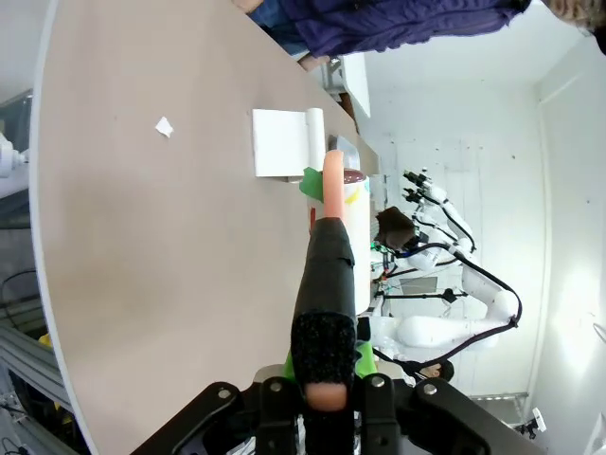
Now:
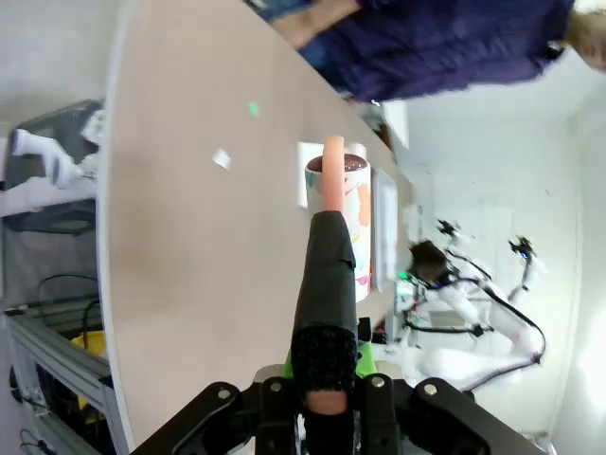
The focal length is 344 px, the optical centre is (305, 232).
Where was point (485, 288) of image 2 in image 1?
[455, 253]
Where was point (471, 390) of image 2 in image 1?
[448, 357]
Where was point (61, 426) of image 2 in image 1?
[39, 429]
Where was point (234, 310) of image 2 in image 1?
[191, 293]
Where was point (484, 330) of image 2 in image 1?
[457, 295]
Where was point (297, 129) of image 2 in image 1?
[249, 96]
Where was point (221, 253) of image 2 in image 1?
[171, 232]
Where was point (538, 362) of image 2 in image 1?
[515, 325]
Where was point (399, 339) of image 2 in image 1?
[372, 309]
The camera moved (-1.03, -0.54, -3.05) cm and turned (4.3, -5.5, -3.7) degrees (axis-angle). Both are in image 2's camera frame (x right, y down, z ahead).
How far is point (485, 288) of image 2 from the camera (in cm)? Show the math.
Match in image 1: (455, 253)
Lens distortion: too large to triangulate
Depth ≈ 122.0 cm
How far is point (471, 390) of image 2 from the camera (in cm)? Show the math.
Match in image 1: (448, 357)
Lens distortion: too large to triangulate
Depth ≈ 93.7 cm
